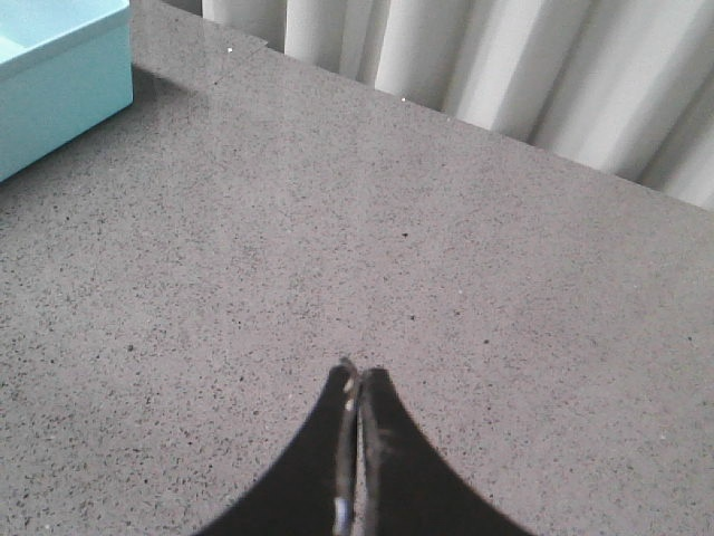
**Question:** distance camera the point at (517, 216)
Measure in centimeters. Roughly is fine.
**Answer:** ~53 centimeters

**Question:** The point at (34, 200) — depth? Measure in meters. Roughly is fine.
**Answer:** ~0.45 meters

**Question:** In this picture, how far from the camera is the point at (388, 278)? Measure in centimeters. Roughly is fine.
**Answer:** ~45 centimeters

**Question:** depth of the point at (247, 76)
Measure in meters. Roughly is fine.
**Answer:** ~0.62 meters

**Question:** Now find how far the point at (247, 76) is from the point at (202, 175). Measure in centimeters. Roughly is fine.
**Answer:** ~18 centimeters

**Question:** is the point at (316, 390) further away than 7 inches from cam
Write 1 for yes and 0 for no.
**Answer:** 1

